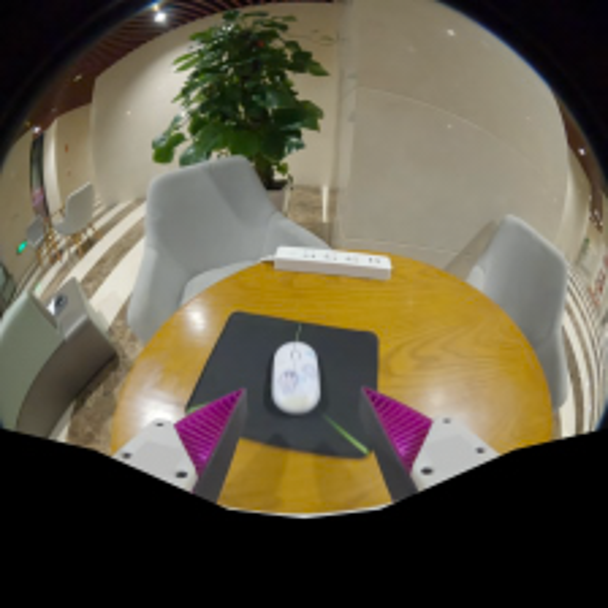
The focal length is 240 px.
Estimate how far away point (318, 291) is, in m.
0.439
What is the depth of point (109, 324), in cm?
127.6
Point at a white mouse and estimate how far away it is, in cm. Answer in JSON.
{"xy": [297, 389], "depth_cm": 27.3}
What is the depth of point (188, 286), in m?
0.898
